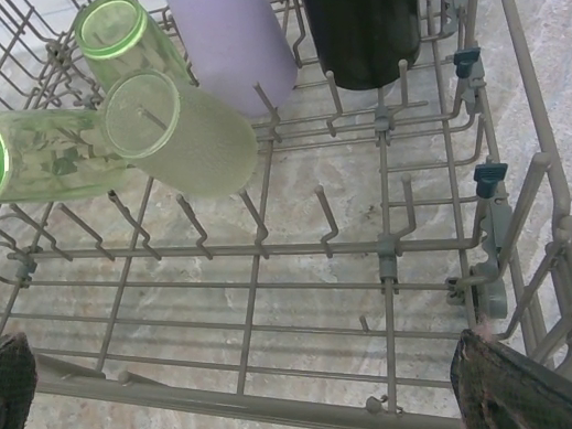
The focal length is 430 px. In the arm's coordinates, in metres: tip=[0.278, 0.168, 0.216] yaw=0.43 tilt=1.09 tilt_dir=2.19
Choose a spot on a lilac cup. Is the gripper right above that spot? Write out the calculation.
Lilac cup: at (229, 15)
Going straight down, the gripper lands at: (302, 398)
Gap right in the image: about -0.029 m
Gap up in the image: about 0.238 m
Image right, in the arm's axes = (cos(yaw), sin(yaw)) = (cos(0.43), sin(0.43)) = (0.909, 0.417)
Image up, in the arm's axes = (-sin(yaw), cos(yaw)) = (-0.417, 0.909)
Move = gap right * image right + gap up * image up = -0.029 * (0.909, 0.417) + 0.238 * (-0.417, 0.909) = (-0.126, 0.204) m
Target = tip + move = (0.278, 0.168) + (-0.126, 0.204) = (0.152, 0.372) m
Distance to move = sqrt((-0.126)^2 + 0.204^2) = 0.240 m
Lined up (within 0.02 m)? 0.240 >= 0.02, so no
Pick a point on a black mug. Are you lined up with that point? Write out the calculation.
Black mug: at (362, 10)
Going straight down, the gripper lands at: (302, 398)
Gap right in the image: about 0.054 m
Gap up in the image: about 0.233 m
Image right, in the arm's axes = (cos(yaw), sin(yaw)) = (cos(0.43), sin(0.43)) = (0.909, 0.417)
Image up, in the arm's axes = (-sin(yaw), cos(yaw)) = (-0.417, 0.909)
Move = gap right * image right + gap up * image up = 0.054 * (0.909, 0.417) + 0.233 * (-0.417, 0.909) = (-0.048, 0.234) m
Target = tip + move = (0.278, 0.168) + (-0.048, 0.234) = (0.230, 0.402) m
Distance to move = sqrt((-0.048)^2 + 0.234^2) = 0.239 m
Lined up (within 0.02 m)? 0.239 >= 0.02, so no
